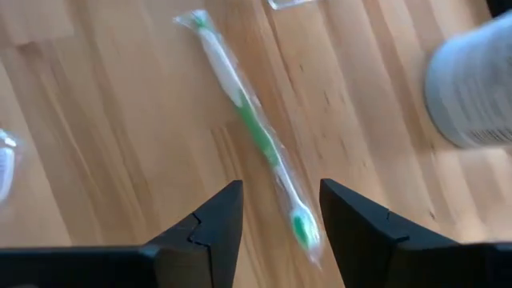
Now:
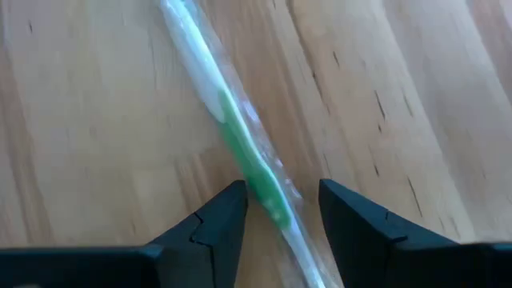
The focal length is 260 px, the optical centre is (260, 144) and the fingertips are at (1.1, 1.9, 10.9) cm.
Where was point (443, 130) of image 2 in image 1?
[359, 115]
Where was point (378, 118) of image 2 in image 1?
[325, 104]
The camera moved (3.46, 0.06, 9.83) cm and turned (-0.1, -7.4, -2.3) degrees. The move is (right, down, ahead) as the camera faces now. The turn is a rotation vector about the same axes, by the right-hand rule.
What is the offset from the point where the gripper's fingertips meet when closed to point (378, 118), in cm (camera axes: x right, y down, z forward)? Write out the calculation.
Same point in image 1: (325, 104)
Lens distortion: too large to triangulate
Depth by eye ≈ 10.3 cm
Right of the camera = (x - centre x) · depth / focal length = (378 - 260) · 10.3 / 260 = 4.7 cm
Down from the camera = (y - centre y) · depth / focal length = (118 - 144) · 10.3 / 260 = -1.0 cm
Offset = (right, down, depth) - fingertips = (4.7, -1.0, 10.3) - (1.1, 1.9, 10.9) = (3.6, -2.9, -0.6) cm
If I closed now, would that point be between the fingertips? no
